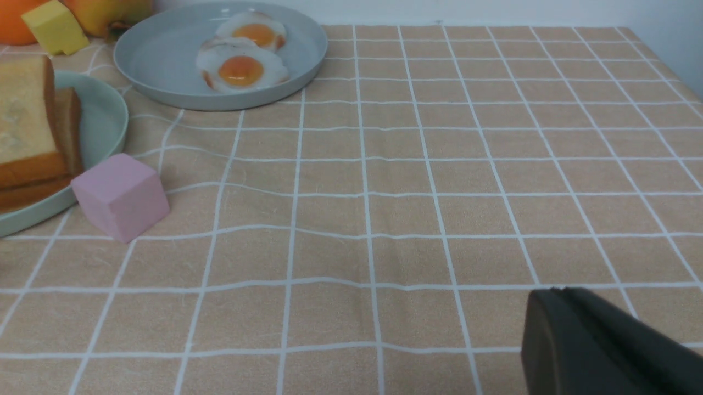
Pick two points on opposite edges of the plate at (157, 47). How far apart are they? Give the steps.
Real span ≈ 18.2 cm
Edge pixels: (114, 58), (324, 53)
Span in the image = √((324 - 114)² + (58 - 53)²) = 210 px
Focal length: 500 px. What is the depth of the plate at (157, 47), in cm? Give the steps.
Distance = focal length × real span / span in the image = 500 × 18.2 / 210 = 43.3 cm
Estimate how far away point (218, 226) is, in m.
0.31
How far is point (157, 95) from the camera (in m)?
0.40
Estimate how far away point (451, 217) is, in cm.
32.5
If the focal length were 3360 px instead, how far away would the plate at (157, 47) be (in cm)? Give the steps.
Distance = focal length × real span / span in the image = 3360 × 18.2 / 210 = 291.2 cm
